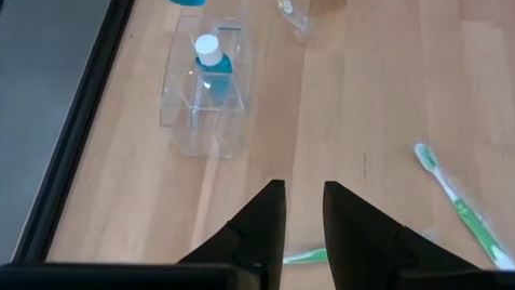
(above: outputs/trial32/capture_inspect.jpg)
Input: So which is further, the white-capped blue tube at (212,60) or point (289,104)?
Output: Point (289,104).
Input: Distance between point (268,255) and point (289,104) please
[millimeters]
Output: 344 mm.
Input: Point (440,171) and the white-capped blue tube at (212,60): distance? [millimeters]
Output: 251 mm.
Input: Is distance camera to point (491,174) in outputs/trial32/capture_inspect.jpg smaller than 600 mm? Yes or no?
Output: Yes.
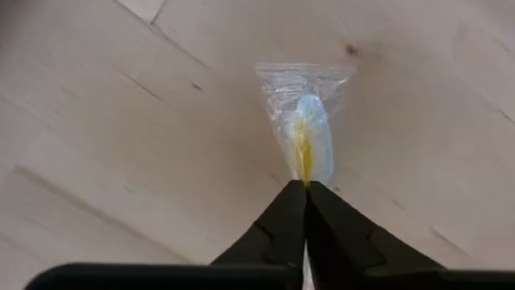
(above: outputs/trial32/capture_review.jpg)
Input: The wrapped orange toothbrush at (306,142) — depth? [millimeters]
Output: 117 mm.
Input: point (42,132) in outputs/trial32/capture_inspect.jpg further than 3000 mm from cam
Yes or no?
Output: No.
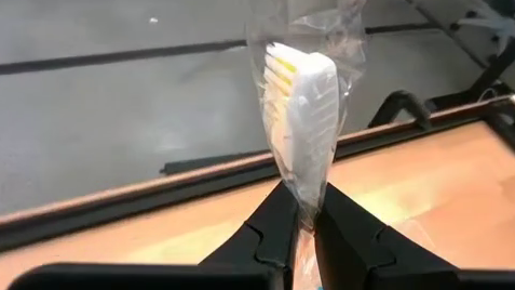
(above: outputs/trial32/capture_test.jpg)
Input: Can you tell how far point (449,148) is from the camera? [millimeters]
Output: 510 mm.
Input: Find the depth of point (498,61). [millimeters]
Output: 1937 mm.
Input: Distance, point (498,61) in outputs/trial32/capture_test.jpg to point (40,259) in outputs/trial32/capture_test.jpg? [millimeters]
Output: 2339 mm.
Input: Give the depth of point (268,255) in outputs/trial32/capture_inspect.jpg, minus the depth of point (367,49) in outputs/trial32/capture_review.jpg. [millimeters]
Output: -47 mm.
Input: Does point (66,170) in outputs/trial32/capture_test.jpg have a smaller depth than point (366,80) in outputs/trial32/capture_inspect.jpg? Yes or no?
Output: No.
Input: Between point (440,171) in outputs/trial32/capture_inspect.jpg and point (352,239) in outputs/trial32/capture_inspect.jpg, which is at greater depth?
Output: Point (440,171) in outputs/trial32/capture_inspect.jpg.
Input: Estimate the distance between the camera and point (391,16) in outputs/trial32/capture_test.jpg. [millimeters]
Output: 2601 mm.
